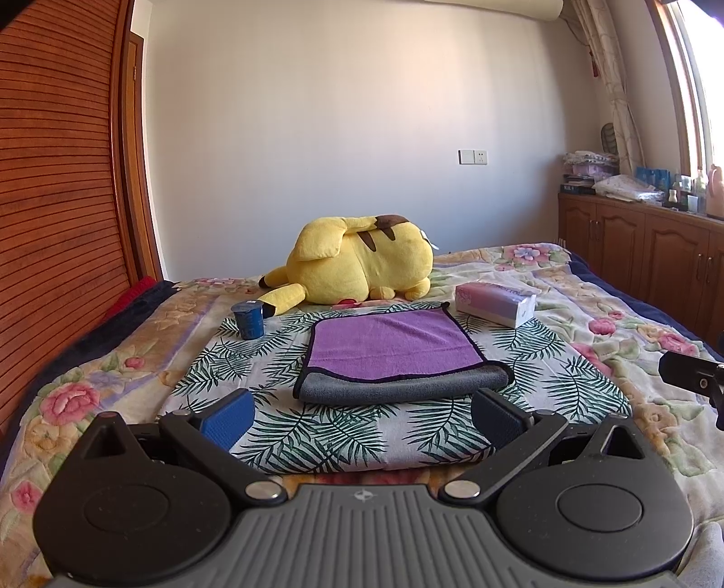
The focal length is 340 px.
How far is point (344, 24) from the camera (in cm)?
138.5
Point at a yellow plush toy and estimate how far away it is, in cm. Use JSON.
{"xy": [358, 265], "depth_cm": 84.7}
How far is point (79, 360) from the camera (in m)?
0.50
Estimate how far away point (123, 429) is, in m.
0.07
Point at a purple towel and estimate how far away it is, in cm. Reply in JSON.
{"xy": [389, 346], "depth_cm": 58.0}
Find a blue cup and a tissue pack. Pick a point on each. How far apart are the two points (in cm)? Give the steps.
Blue cup: at (248, 320), depth ≈ 63.7 cm
Tissue pack: at (496, 303), depth ≈ 63.0 cm
Gap across the image ≈ 49.0 cm
Depth gap = 63.7 − 63.0 = 0.7 cm
Distance = √(gap across the image² + depth gap²) = √(49.0² + 0.7²) = 49.0 cm
